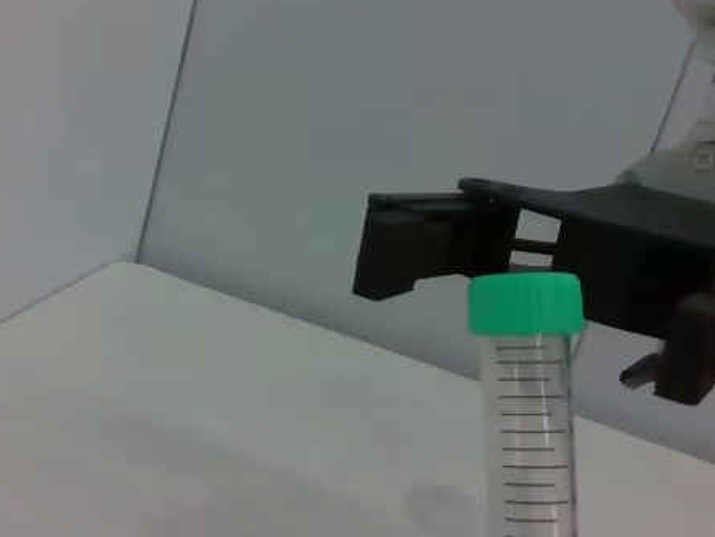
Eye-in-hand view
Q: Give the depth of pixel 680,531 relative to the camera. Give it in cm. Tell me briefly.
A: The camera is 70.3 centimeters from pixel 680,531.
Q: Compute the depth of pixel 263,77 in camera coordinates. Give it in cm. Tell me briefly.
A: Somewhere near 84.6 centimeters.
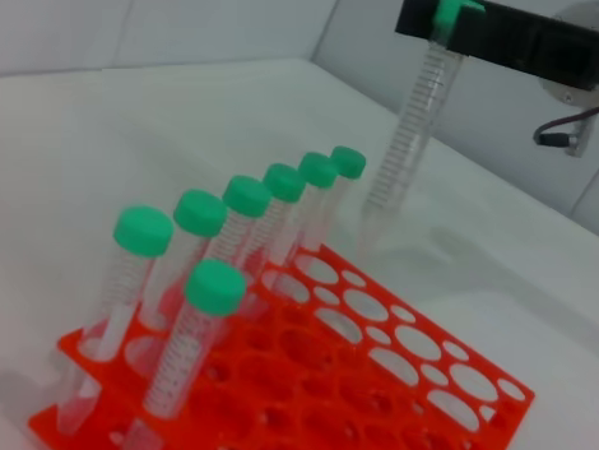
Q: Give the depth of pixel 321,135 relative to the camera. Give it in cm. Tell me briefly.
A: The camera is 82.0 centimeters from pixel 321,135.
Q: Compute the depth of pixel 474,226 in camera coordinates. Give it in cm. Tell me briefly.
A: Somewhere near 78.7 centimeters.
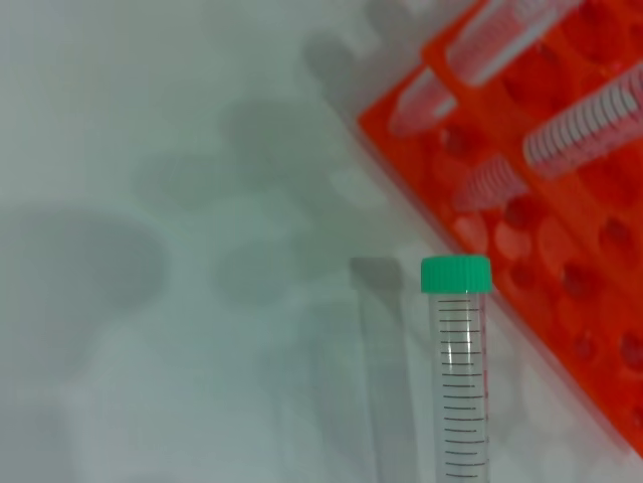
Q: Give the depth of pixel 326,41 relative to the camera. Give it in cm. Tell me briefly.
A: The camera is 24.0 centimeters from pixel 326,41.
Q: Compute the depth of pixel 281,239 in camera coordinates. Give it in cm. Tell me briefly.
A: Somewhere near 21.5 centimeters.
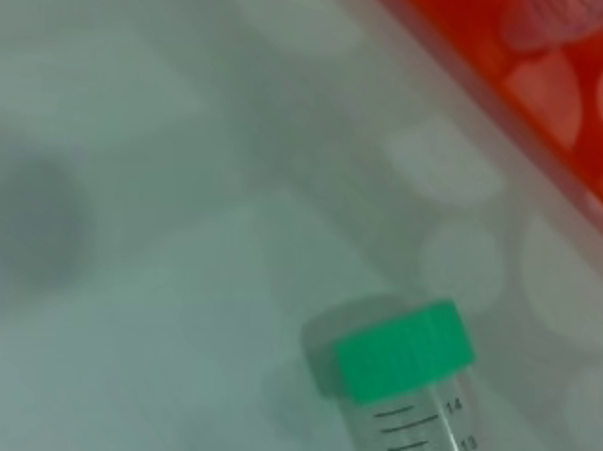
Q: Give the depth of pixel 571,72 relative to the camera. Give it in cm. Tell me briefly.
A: The camera is 21.0 centimeters from pixel 571,72.
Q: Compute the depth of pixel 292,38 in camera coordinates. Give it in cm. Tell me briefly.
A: Somewhere near 20.3 centimeters.
